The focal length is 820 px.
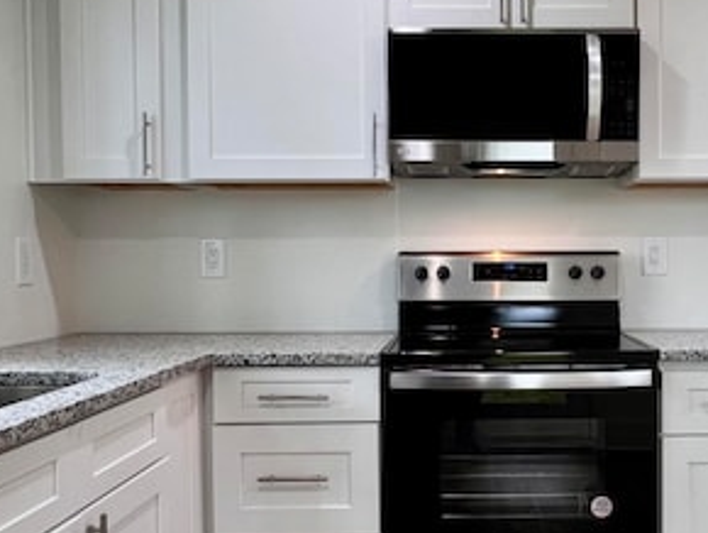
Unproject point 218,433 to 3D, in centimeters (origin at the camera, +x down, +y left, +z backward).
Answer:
(44, 34, -223)

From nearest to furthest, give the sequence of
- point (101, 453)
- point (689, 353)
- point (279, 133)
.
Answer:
point (101, 453)
point (689, 353)
point (279, 133)

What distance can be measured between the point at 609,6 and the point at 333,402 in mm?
1358

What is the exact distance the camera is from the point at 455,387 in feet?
6.85

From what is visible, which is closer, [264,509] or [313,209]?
[264,509]

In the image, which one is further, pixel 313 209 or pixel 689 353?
pixel 313 209

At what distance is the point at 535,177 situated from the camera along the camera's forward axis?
8.44 feet

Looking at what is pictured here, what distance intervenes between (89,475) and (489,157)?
4.22ft

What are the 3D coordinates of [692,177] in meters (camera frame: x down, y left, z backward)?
(-0.26, -0.99, -2.28)

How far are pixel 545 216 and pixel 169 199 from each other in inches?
48.1

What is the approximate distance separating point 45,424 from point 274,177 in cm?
119

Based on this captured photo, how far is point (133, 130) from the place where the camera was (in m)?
2.52

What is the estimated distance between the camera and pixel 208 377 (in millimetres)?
2249

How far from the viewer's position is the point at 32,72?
2593 millimetres

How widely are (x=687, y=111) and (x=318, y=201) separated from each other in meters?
1.19

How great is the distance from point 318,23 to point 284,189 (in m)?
0.57

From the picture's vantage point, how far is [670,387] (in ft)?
6.76

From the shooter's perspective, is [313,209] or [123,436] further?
[313,209]

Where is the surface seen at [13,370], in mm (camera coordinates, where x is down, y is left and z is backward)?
(234, 748, -2002)

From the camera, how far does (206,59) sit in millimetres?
2466

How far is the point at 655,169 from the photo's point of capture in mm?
2293

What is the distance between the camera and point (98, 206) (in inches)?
112

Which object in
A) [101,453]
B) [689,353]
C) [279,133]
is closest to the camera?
[101,453]
